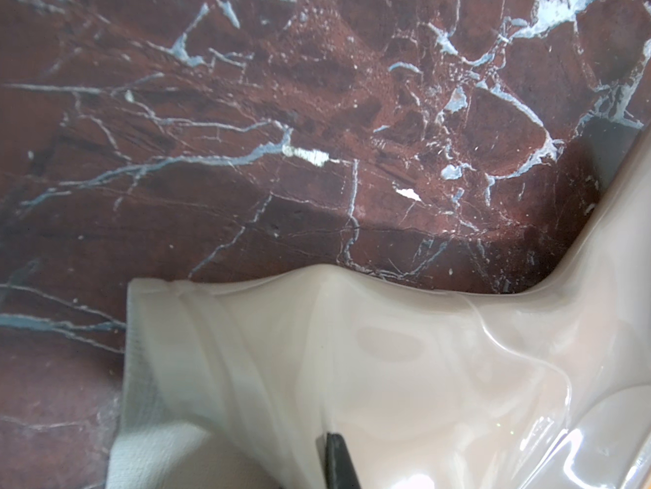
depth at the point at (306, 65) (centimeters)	13.5
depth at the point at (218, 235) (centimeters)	12.7
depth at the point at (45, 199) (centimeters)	10.4
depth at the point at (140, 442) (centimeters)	12.0
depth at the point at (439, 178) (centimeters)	16.7
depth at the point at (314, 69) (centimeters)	13.6
